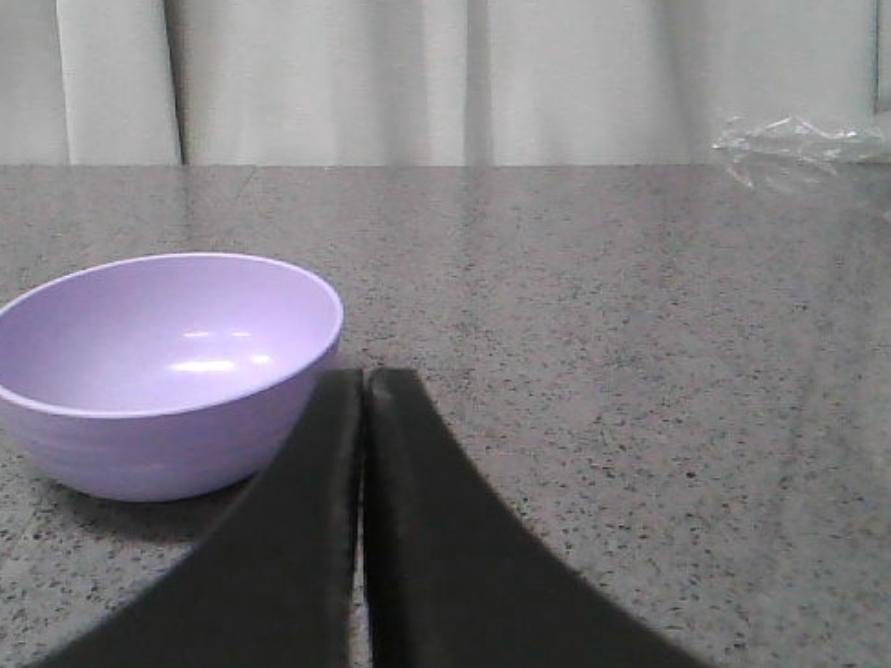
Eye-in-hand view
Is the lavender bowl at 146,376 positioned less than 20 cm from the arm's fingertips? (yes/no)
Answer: No
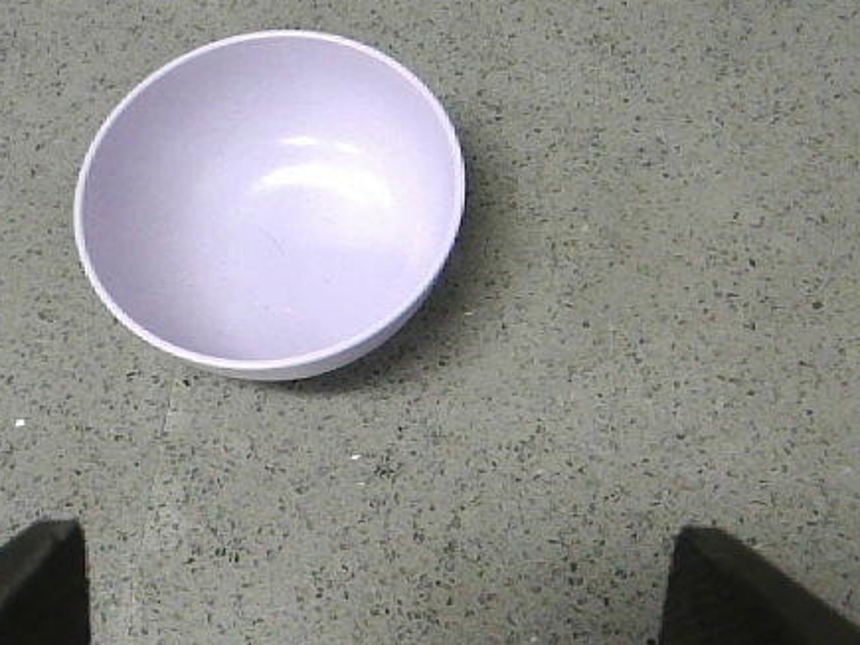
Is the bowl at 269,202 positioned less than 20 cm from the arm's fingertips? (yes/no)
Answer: No
